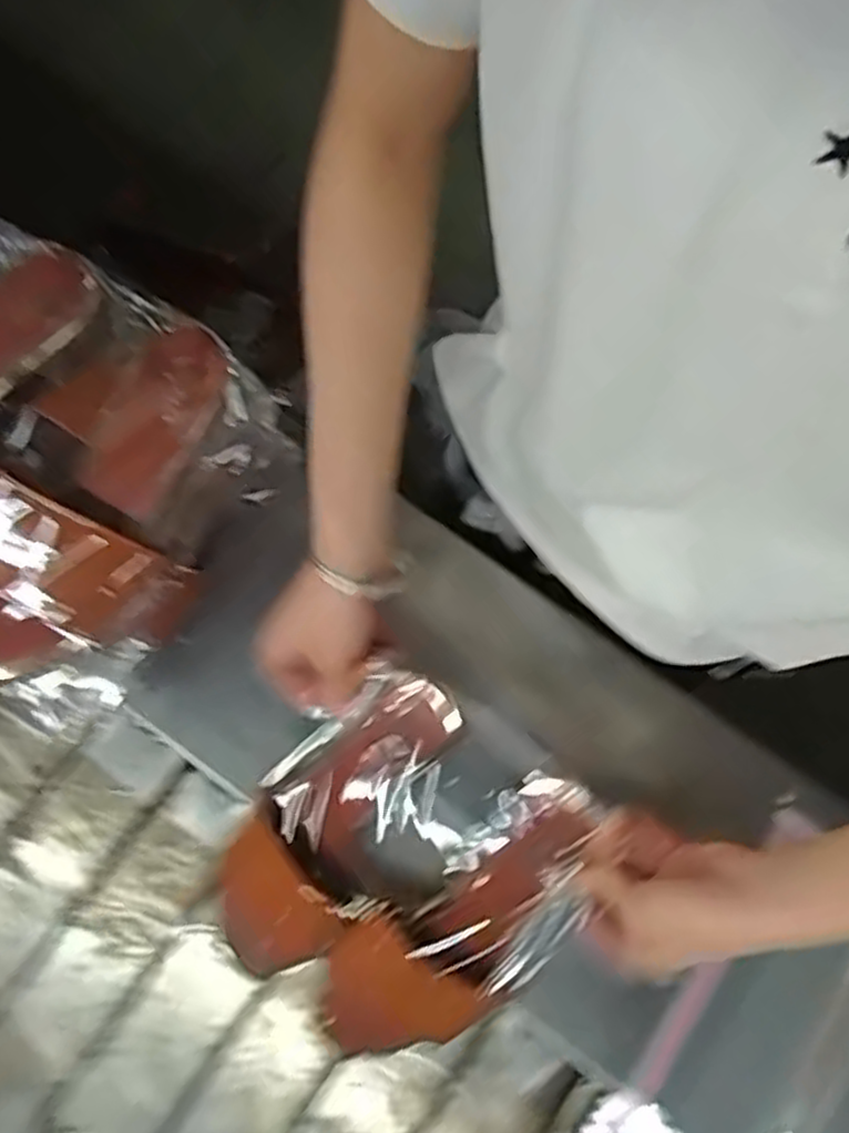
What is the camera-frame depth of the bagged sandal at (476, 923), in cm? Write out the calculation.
Edges: (324, 1018), (596, 824)
Physical span across the line of sight ≈ 20.0 cm
Apparent span = √((596 − 324)² + (1018 − 824)²) = 334 px
Focal length ≈ 820 px
Depth = focal length × physical span / apparent span = 820 × 20.0 / 334 = 49.1 cm
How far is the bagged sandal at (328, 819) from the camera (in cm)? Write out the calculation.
Edges: (409, 673), (258, 976)
Physical span across the line of sight ≈ 20.8 cm
Apparent span = √((409 − 258)² + (976 − 673)²) = 339 px
Depth = focal length × physical span / apparent span = 820 × 20.8 / 339 = 50.3 cm
